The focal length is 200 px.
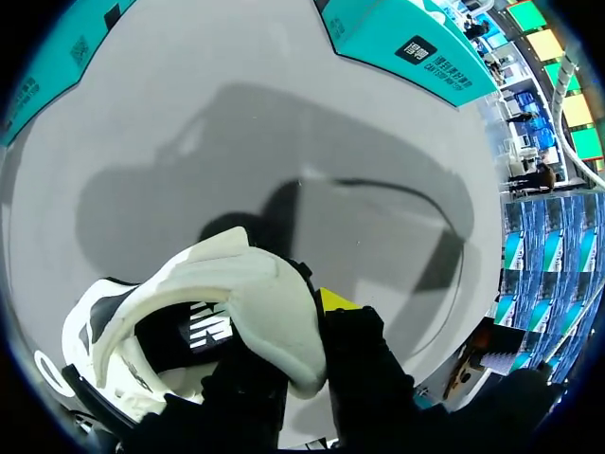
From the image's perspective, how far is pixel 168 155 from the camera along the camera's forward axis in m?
0.15

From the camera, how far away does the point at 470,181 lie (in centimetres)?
32.0

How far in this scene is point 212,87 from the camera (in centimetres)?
15.7

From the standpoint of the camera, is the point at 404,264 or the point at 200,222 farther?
the point at 404,264

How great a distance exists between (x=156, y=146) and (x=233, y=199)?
96 millimetres

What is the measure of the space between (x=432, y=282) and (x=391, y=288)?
99 millimetres

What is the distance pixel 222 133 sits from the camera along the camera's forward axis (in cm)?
16.3

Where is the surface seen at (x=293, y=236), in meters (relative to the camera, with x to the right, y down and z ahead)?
(-0.009, 0.009, 0.187)

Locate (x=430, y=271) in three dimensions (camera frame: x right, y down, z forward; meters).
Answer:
(0.196, 0.071, 0.259)

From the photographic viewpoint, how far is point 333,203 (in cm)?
20.1

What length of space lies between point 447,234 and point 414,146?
15.8 cm

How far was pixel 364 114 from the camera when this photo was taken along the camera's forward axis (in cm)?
21.7

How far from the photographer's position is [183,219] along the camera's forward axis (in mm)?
153

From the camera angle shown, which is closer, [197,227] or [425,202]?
[197,227]

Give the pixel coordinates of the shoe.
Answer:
[257,302]

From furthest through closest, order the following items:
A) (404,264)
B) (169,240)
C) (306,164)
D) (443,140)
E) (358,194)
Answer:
(443,140), (404,264), (358,194), (306,164), (169,240)

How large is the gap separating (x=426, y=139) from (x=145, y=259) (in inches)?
15.99

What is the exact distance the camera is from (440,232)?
26.9cm
